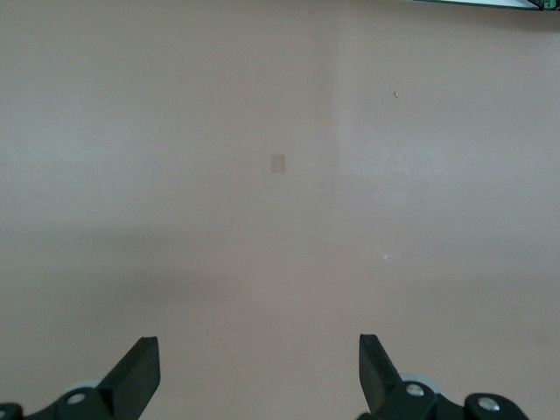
The point at (442, 85) sits 572 millimetres from the camera.
Looking through the camera, the point at (432, 43) is about 565 millimetres away.
The distance from the point at (378, 283) to the point at (432, 43) is 419 millimetres.
Relative to the camera, the point at (351, 337) sits at a depth of 600 millimetres.
The point at (489, 31) is at a depth of 569 millimetres.
Measured point to point, the point at (351, 337) and the point at (164, 20) are 618 millimetres apart.
The point at (378, 283) sits 594 millimetres from the camera.
